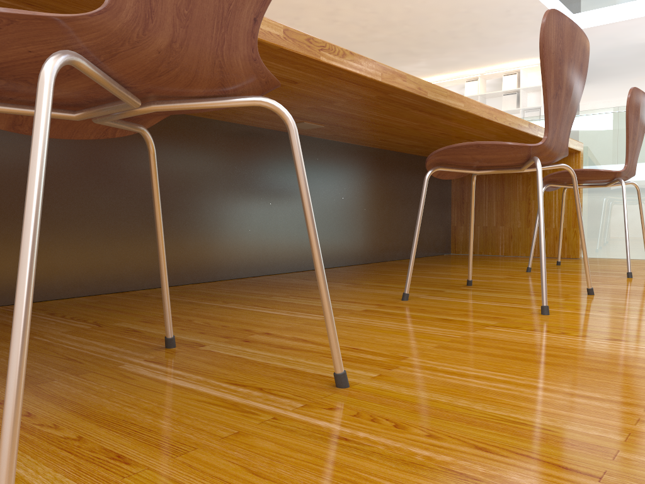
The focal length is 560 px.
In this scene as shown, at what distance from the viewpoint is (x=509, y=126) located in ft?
6.92

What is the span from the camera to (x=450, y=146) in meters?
1.40

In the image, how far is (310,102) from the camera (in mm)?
1645

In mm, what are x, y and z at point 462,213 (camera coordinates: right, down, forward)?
(833, -167, 3319)

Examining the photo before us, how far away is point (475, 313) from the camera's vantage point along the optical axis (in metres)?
1.27

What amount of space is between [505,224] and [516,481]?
9.37 feet

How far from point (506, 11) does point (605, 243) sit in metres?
5.14

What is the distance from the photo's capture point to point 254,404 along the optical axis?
2.13 feet

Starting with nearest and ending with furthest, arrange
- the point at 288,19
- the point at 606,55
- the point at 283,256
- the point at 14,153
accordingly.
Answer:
the point at 14,153 → the point at 283,256 → the point at 288,19 → the point at 606,55

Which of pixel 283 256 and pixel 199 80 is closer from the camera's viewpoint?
pixel 199 80

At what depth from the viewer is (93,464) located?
0.49 meters

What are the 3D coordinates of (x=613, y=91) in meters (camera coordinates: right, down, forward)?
(5.83, -3.02, 11.19)

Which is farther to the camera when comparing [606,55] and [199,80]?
[606,55]

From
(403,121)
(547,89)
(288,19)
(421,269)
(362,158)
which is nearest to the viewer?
(547,89)

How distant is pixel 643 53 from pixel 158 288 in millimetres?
9339

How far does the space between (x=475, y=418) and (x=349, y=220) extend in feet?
6.46

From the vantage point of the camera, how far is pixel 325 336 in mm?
1028

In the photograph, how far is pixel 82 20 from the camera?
484 mm

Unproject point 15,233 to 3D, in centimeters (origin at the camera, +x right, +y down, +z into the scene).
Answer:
(-78, -2, 142)

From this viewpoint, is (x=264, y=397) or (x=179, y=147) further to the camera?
(x=179, y=147)

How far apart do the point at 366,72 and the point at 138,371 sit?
0.90m

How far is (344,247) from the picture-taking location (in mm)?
2523

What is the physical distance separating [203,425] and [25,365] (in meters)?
0.22
